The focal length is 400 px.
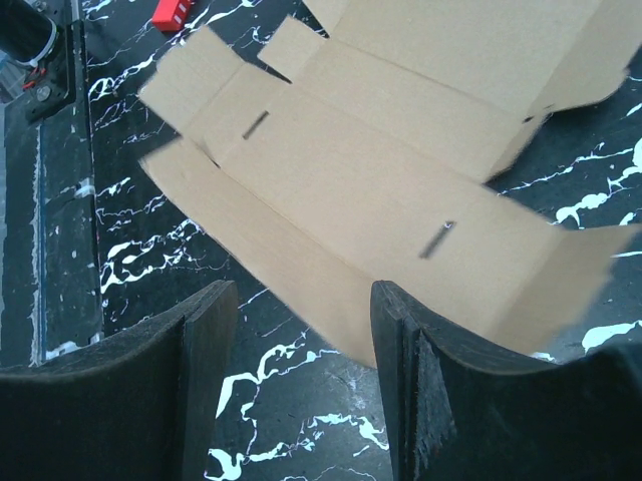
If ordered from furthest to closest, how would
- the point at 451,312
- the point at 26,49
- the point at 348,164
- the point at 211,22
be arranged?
the point at 26,49
the point at 211,22
the point at 348,164
the point at 451,312

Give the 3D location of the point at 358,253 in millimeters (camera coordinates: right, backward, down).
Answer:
(25, -266, 6)

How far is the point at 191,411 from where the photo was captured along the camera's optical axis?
96 mm

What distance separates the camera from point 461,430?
0.207 feet

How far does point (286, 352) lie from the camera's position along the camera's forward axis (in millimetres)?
267

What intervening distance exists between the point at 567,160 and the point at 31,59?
56.0 cm

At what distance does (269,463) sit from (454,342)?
214mm

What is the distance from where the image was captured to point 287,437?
25.1cm

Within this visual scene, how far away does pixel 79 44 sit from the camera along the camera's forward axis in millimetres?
468

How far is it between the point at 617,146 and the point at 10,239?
1.752 ft

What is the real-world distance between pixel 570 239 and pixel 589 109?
0.275 feet

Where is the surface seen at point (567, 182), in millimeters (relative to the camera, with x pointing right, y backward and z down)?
(145, -232, -36)

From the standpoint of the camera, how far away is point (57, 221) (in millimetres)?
395

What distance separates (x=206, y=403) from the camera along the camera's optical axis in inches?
4.32

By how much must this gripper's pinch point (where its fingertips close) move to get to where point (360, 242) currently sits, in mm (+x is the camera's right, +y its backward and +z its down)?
(34, -118, -18)

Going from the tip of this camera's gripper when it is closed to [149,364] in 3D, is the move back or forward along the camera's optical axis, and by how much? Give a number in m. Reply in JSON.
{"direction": "back", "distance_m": 0.076}

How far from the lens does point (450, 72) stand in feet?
0.910

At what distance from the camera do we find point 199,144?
0.345 metres

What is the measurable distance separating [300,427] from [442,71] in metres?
0.262

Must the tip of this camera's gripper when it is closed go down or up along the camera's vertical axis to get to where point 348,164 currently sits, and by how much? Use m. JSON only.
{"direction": "up", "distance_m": 0.075}

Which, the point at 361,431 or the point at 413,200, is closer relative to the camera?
the point at 361,431

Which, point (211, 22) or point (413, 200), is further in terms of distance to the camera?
point (211, 22)

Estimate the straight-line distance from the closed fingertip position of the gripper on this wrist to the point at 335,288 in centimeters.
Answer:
11.5

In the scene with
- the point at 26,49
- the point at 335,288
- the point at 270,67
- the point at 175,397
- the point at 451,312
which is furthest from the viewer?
the point at 26,49

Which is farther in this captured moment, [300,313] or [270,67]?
[270,67]

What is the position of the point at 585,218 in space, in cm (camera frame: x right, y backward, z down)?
(15.1, -22.3, -1.4)

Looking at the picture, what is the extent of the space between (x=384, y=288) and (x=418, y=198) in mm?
145
